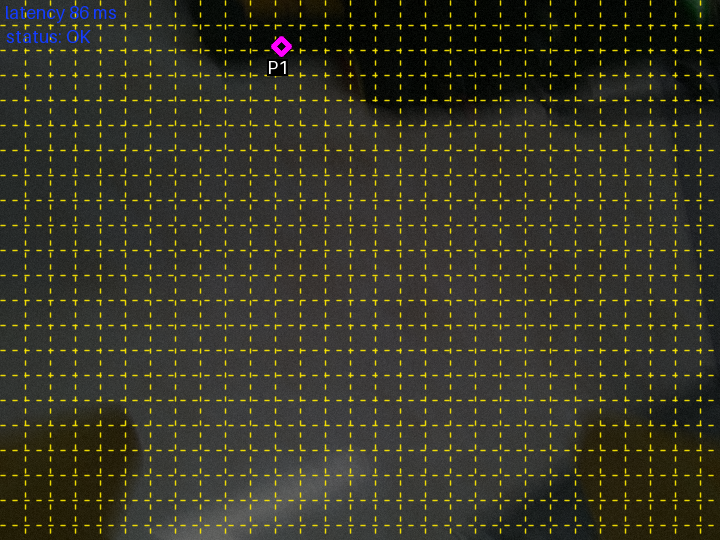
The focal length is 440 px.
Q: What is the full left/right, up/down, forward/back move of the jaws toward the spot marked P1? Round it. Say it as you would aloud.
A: left: two inches, then up: three inches, then forward: eight inches
